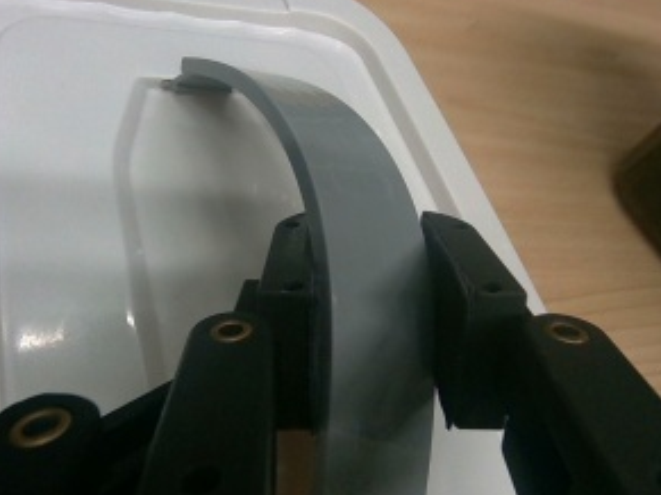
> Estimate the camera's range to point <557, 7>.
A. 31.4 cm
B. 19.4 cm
A
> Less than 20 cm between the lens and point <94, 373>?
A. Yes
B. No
A
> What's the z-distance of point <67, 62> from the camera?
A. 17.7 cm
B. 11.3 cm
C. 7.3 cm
A
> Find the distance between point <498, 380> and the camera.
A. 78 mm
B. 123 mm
A
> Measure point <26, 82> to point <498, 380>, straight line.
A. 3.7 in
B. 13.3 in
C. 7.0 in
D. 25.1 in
C
